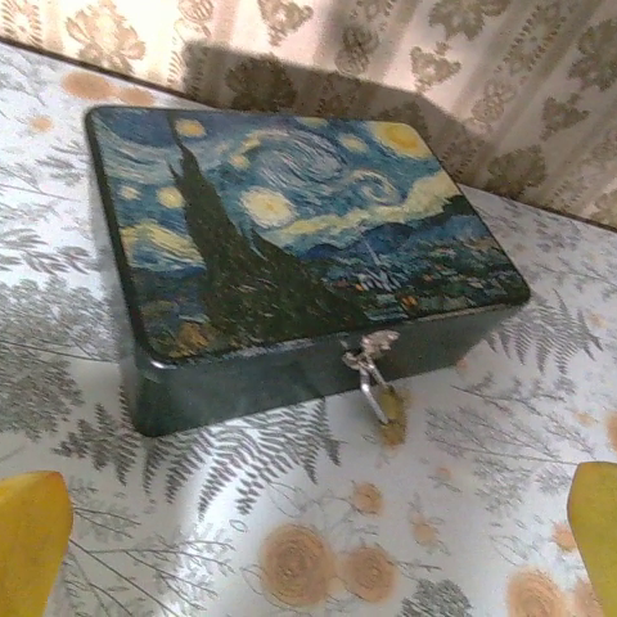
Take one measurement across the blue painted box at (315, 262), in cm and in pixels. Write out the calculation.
True span: about 18.9 cm
Edge pixels: (292, 116), (337, 392)
Apparent span = sqrt((337 - 292)^2 + (392 - 116)^2) = 280 px
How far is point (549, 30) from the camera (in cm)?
42.5
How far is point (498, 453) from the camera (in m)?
0.344
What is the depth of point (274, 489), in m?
0.281
